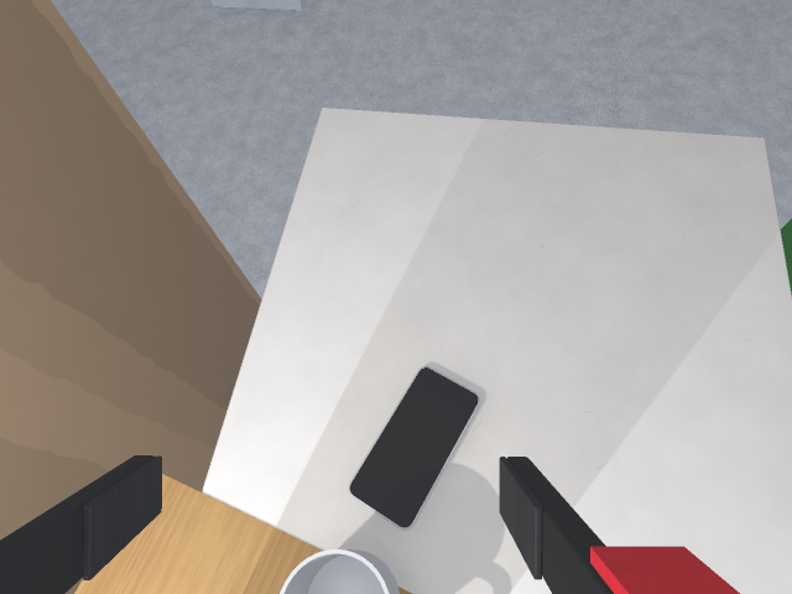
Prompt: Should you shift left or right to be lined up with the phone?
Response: Right

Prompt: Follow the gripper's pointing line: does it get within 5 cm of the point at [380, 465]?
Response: No

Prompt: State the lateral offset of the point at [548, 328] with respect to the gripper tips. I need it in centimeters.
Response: Right by 18.9 cm

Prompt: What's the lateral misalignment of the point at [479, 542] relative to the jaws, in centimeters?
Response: Right by 10.0 cm

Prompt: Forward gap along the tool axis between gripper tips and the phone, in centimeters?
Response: 34.4 cm

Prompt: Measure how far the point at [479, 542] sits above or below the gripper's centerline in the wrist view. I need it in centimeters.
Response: Down by 16.5 cm

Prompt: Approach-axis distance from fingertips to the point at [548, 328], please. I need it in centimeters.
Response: 39.3 cm

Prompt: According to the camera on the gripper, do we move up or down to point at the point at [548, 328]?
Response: Up

